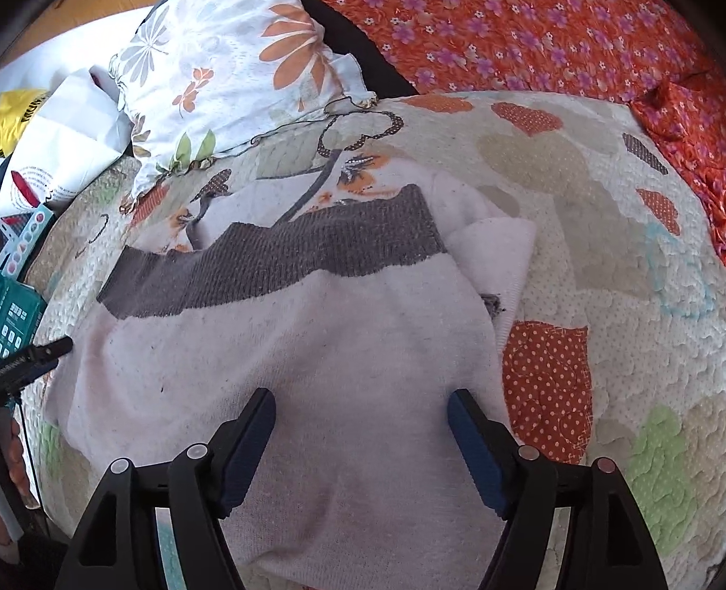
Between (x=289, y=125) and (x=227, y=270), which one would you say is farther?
(x=289, y=125)

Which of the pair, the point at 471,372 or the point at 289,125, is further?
the point at 289,125

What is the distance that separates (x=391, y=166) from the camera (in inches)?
8.66

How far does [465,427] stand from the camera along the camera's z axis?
0.295 ft

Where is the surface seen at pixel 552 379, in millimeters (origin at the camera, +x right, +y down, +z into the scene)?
(99, 42, 125)

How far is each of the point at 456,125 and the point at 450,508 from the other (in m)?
0.322

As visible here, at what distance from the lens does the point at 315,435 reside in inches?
4.35

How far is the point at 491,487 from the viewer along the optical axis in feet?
0.206

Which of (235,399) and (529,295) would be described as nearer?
(235,399)

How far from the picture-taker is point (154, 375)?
131mm

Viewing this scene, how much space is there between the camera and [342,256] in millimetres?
157

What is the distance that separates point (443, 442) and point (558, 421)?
2.62 inches

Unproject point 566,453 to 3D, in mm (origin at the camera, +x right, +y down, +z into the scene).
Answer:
(100, 75, 100)

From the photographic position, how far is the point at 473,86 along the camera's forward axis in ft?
1.154

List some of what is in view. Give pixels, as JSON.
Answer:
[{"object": "orange flowered cloth", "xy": [555, 39]}, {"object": "floral pillow", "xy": [232, 67]}]

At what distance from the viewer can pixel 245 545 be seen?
8.0 cm

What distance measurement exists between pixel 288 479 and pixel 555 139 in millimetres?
355

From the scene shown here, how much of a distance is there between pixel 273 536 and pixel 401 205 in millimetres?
193
